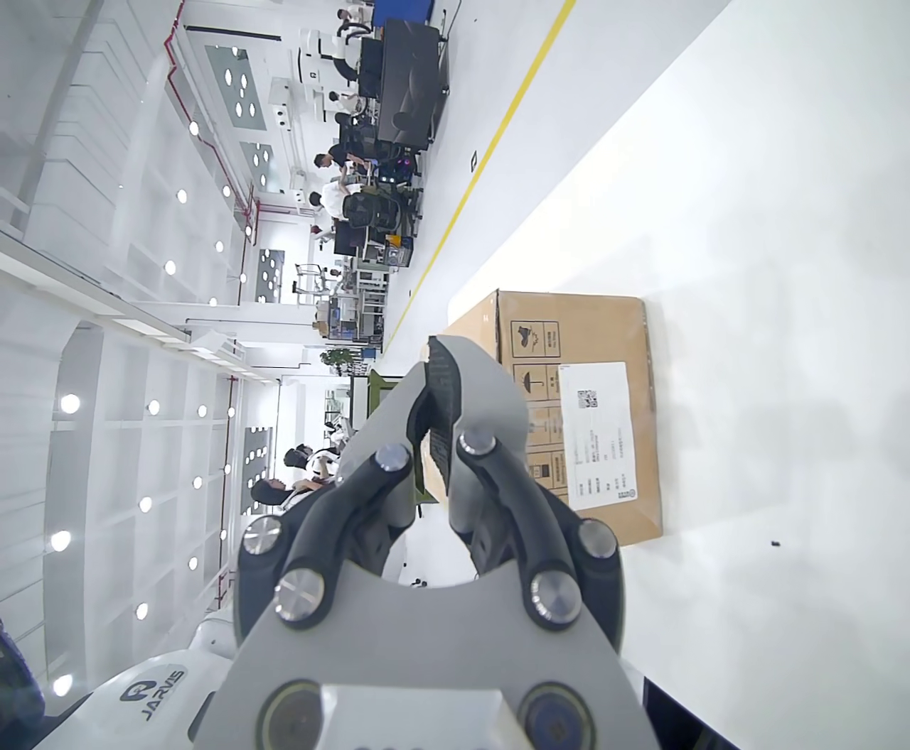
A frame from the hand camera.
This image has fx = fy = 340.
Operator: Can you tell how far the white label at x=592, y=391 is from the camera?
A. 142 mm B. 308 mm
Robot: B
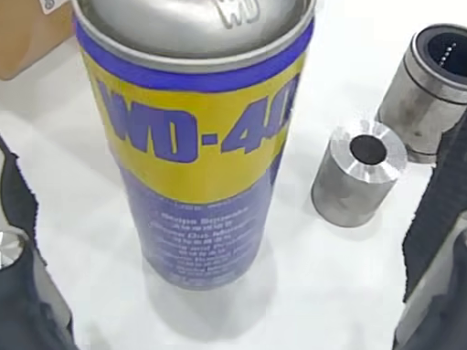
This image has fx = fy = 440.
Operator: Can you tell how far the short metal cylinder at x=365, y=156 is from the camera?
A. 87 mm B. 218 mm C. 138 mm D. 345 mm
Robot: B
